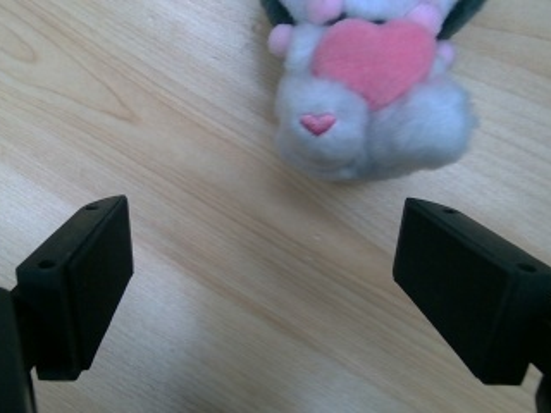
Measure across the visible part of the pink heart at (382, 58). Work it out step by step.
Actual size ~ 2.7 cm
Edge pixels: (331, 28), (420, 81)
Size in pixels = sqrt((420 - 331)**2 + (81 - 28)**2) = 104 px
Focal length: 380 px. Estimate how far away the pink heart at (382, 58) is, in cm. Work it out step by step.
Depth = focal length * actual size / size in pixels = 380 * 2.7 / 104 = 9.9 cm
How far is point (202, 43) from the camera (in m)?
0.150
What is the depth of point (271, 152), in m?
0.147
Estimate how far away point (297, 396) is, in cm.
14.3
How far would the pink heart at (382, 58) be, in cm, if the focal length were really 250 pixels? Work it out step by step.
Depth = focal length * actual size / size in pixels = 250 * 2.7 / 104 = 6.5 cm
